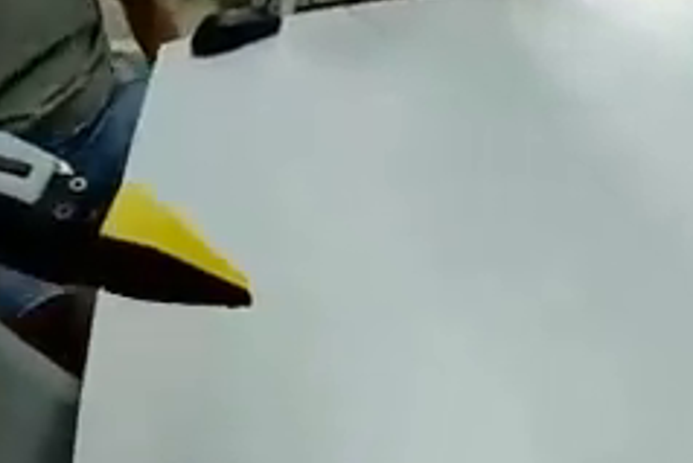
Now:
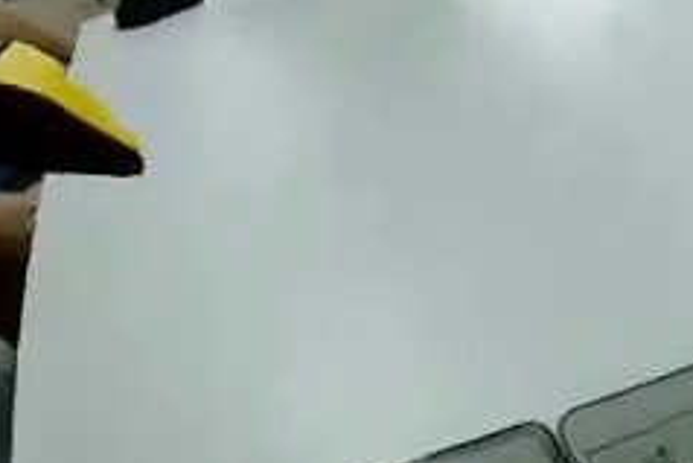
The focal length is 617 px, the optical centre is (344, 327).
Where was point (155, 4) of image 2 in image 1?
[232, 34]
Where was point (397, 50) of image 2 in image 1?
[462, 100]
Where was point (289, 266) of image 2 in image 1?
[335, 331]
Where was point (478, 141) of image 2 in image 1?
[530, 207]
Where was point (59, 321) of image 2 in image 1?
[121, 365]
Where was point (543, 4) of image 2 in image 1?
[613, 49]
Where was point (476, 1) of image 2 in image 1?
[546, 44]
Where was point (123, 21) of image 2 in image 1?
[200, 49]
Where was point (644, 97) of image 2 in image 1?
out of view
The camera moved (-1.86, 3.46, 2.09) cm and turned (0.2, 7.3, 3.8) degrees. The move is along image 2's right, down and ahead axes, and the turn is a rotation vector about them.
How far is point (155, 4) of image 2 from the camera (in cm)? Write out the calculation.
In image 1: (232, 34)
Lens distortion: too large to triangulate
Estimated depth: about 55.1 cm
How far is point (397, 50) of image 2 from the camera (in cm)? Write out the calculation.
In image 1: (462, 100)
Lens distortion: too large to triangulate
Estimated depth: about 45.7 cm
